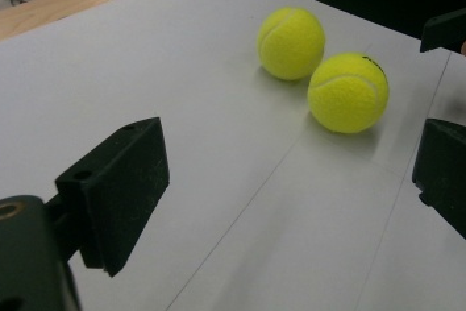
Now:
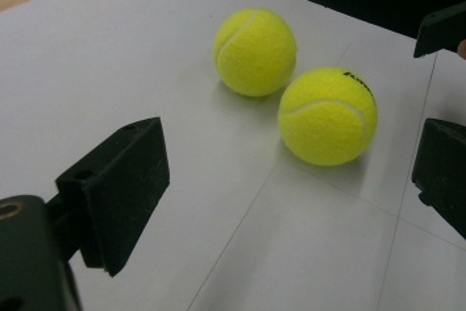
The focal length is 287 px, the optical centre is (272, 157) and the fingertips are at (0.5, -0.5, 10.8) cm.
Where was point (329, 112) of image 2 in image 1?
[350, 84]
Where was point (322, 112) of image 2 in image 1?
[344, 84]
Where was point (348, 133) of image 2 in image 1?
[364, 102]
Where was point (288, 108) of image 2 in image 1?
[317, 83]
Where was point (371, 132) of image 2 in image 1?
[383, 104]
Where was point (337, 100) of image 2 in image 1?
[356, 76]
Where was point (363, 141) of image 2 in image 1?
[377, 110]
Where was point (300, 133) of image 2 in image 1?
[326, 101]
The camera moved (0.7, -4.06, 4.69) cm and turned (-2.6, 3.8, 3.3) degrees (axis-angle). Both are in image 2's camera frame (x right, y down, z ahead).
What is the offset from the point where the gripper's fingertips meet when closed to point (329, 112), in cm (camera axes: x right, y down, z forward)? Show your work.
Match in image 1: (350, 84)
Lens distortion: small
Corrected for the turn = (350, 84) rotated by (2.6, -3.8, -3.3) degrees = (326, 67)
Disparity in y = 67 - 112 = -45 px
Pixels from centre = 67 - 157 = -90 px
Depth = (focal length * move down - pixels from centre * move ahead) / disparity = (287 * (-4.06) - (-90) * 4.69) / (-45) = (-1165.22 - (-422.1)) / (-45) = -743.12 / (-45) = 16.5 cm
Right of the camera = (x - centre x) * depth / focal length = (329 - 272) * 16.5 / 287 = 3.3 cm
Down from the camera = (y - centre y) * depth / focal length = (112 - 157) * 16.5 / 287 = -2.6 cm
Offset = (right, down, depth) - fingertips = (3.3, -2.6, 16.5) - (0.5, -0.5, 10.8) = (2.8, -2.1, 5.7) cm
Between the fingers? no
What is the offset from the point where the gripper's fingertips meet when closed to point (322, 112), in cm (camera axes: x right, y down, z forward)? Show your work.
Match in image 1: (344, 84)
Lens distortion: small
Corrected for the turn = (344, 84) rotated by (2.6, -3.8, -3.3) degrees = (320, 68)
Disparity in y = 68 - 112 = -44 px
Pixels from centre = 68 - 157 = -89 px
Depth = (focal length * move down - pixels from centre * move ahead) / disparity = (287 * (-4.06) - (-89) * 4.69) / (-44) = (-1165.22 - (-417.41)) / (-44) = -747.81 / (-44) = 17.0 cm
Right of the camera = (x - centre x) * depth / focal length = (322 - 272) * 17.0 / 287 = 3.0 cm
Down from the camera = (y - centre y) * depth / focal length = (112 - 157) * 17.0 / 287 = -2.7 cm
Offset = (right, down, depth) - fingertips = (3.0, -2.7, 17.0) - (0.5, -0.5, 10.8) = (2.5, -2.2, 6.2) cm
Between the fingers? no
